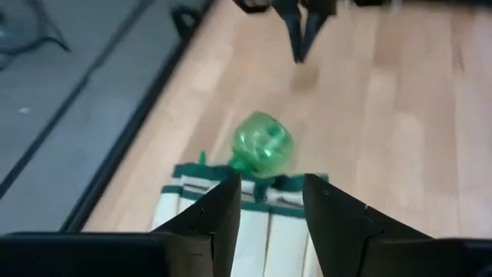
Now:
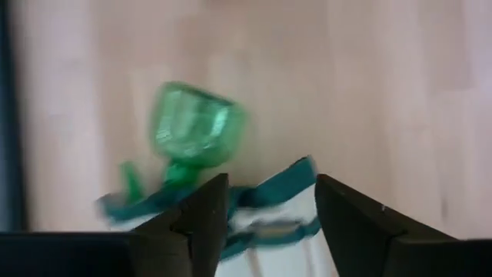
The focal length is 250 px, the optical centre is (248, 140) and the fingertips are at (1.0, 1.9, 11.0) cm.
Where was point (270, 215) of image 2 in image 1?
[290, 196]
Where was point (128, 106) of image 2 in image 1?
[220, 122]
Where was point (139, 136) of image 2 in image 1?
[217, 140]
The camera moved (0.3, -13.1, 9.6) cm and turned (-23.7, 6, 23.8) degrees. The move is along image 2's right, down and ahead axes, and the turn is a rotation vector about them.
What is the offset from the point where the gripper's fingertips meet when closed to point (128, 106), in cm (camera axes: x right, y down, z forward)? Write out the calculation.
In image 1: (220, 122)
Lens distortion: small
Corrected for the turn = (220, 122) rotated by (23.7, -6, -23.8) degrees = (160, 31)
Disparity in y = 31 - 106 = -75 px
Pixels from centre = 31 - 140 = -109 px
Depth = (focal length * move down - pixels from centre * move ahead) / disparity = (250 * (-13.1) - (-109) * 9.6) / (-75) = (-3275 - (-1046.4)) / (-75) = -2228.6 / (-75) = 29.7 cm
Right of the camera = (x - centre x) * depth / focal length = (128 - 248) * 29.7 / 250 = -14.3 cm
Down from the camera = (y - centre y) * depth / focal length = (106 - 140) * 29.7 / 250 = -4.0 cm
From the fingertips = (right, down, depth) - fingertips = (-14.3, -4.0, 29.7) - (1.0, 1.9, 11.0) = (-15.3, -5.9, 18.7) cm
Is that point where the fingertips would close? no
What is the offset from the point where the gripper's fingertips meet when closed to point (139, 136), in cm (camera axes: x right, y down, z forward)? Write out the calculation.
In image 1: (217, 140)
Lens distortion: small
Corrected for the turn = (217, 140) rotated by (23.7, -6, -23.8) degrees = (167, 53)
Disparity in y = 53 - 136 = -83 px
Pixels from centre = 53 - 140 = -87 px
Depth = (focal length * move down - pixels from centre * move ahead) / disparity = (250 * (-13.1) - (-87) * 9.6) / (-83) = (-3275 - (-835.2)) / (-83) = -2439.8 / (-83) = 29.4 cm
Right of the camera = (x - centre x) * depth / focal length = (139 - 248) * 29.4 / 250 = -12.8 cm
Down from the camera = (y - centre y) * depth / focal length = (136 - 140) * 29.4 / 250 = -0.5 cm
From the fingertips = (right, down, depth) - fingertips = (-12.8, -0.5, 29.4) - (1.0, 1.9, 11.0) = (-13.8, -2.4, 18.4) cm
Is that point where the fingertips would close? no
